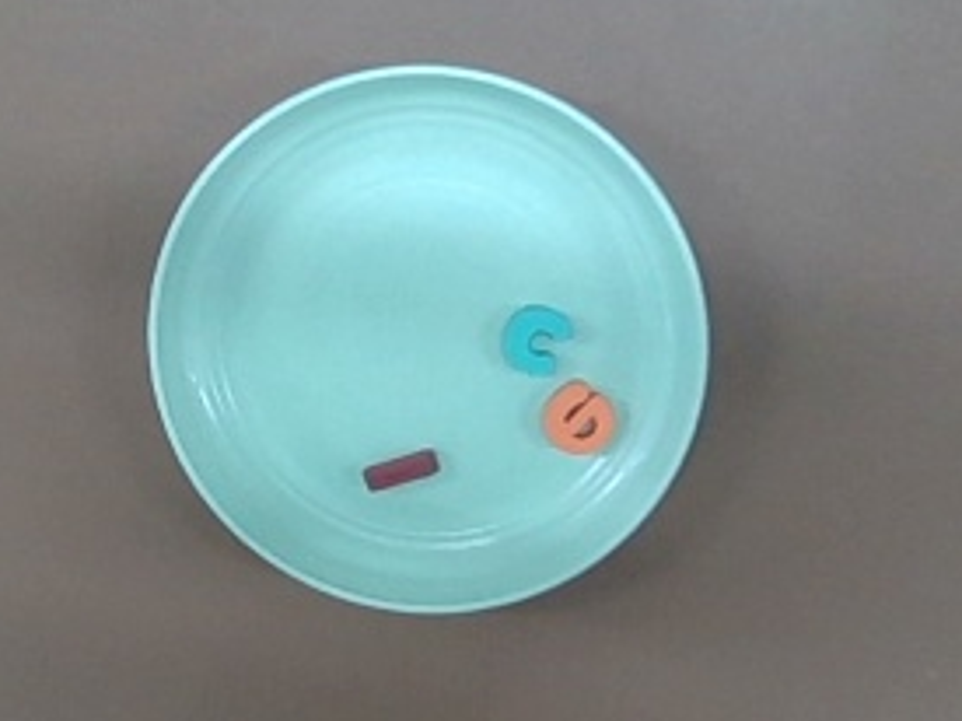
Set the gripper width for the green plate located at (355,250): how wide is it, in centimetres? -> 19.6 cm or so.
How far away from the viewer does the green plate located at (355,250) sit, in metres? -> The camera is 0.493 m from the green plate located at (355,250).
